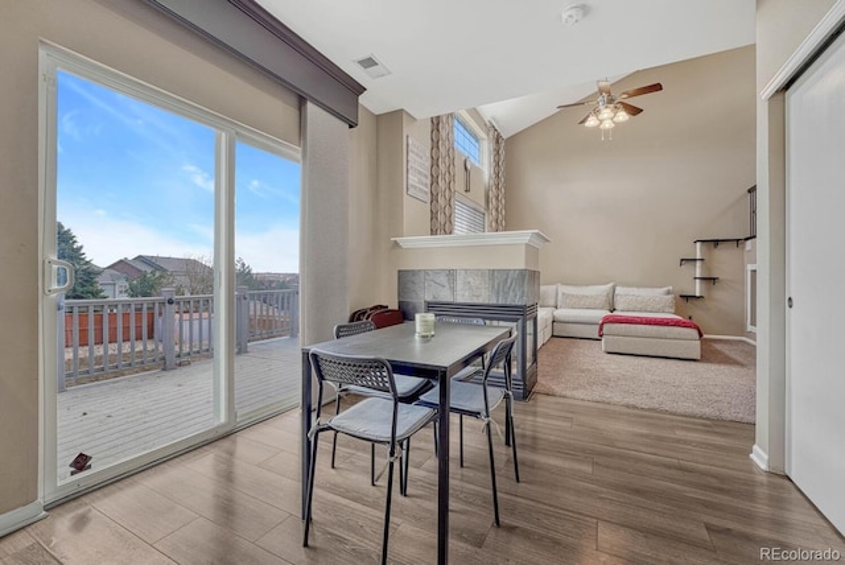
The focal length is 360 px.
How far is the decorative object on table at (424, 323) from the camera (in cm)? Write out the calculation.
Endpoints: (425, 312), (425, 337)
True size ≈ 14.3 cm
Apparent size = 337 − 312 = 25 px
Depth = focal length × true size / apparent size = 360 × 14.3 / 25 = 205.9 cm
